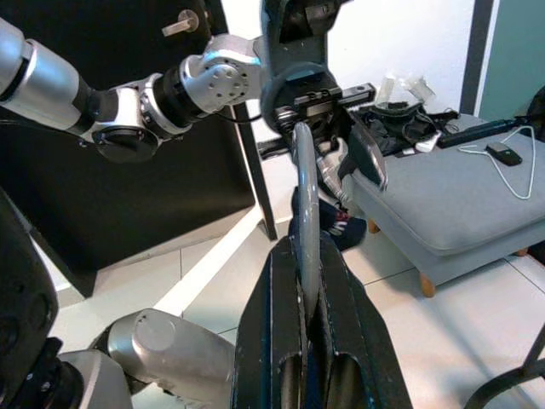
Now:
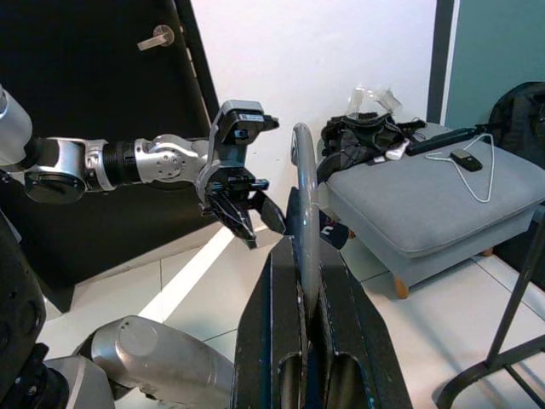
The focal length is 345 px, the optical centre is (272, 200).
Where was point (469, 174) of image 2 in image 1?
[507, 168]
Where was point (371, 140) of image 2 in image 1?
[401, 131]
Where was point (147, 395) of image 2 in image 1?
[165, 391]
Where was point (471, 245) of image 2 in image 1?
[506, 244]
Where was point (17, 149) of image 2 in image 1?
moved
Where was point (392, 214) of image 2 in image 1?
[422, 209]
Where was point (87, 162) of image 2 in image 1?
moved
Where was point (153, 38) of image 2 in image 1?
[178, 24]
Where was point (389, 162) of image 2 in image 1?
[419, 154]
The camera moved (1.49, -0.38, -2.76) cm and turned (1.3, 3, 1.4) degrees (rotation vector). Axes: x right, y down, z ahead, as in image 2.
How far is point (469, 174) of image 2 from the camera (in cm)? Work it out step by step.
In image 1: (507, 168)
Lens distortion: small
With the camera's turn undone = (507, 168) rotated by (-1.3, -3, -1.4) degrees = (480, 171)
Shift in x = 480 - 469 = 11 px
Pixels from centre = 480 - 272 = 208 px
Depth = (focal length × move right - pixels from centre × move ahead) / shift = (345 × 1.49 - 208 × (-2.76)) / 11 = (514.05 - (-574.08)) / 11 = 1088.13 / 11 = 98.9 cm
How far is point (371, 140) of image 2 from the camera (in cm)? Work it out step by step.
In image 1: (401, 131)
Lens distortion: small
With the camera's turn undone = (401, 131) rotated by (-1.3, -3, -1.4) degrees = (379, 137)
Shift in x = 379 - 371 = 8 px, too small to triangulate
Depth ≈ 111.7 cm
